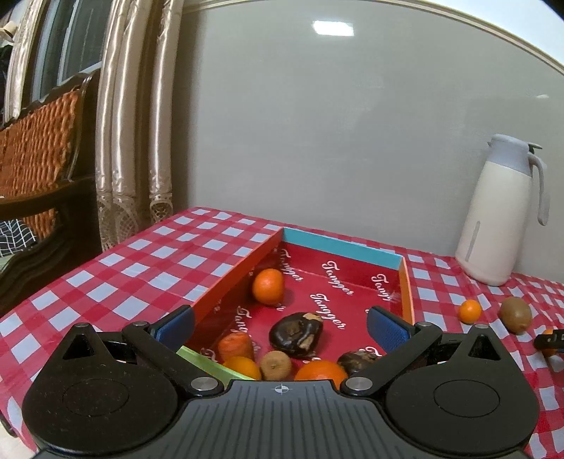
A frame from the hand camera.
less depth (the spot at pixel (256, 52) vs the spot at pixel (344, 265)): The spot at pixel (344, 265).
the spot at pixel (356, 160) range from camera: 0.489 m.
the spot at pixel (423, 288) camera depth: 0.342 m.
range the spot at pixel (356, 160) to the spot at pixel (298, 18): 0.342 m.
which nearer the spot at pixel (298, 18) or the spot at pixel (198, 355): The spot at pixel (198, 355).
distance from camera to the spot at pixel (473, 284): 0.356 m.
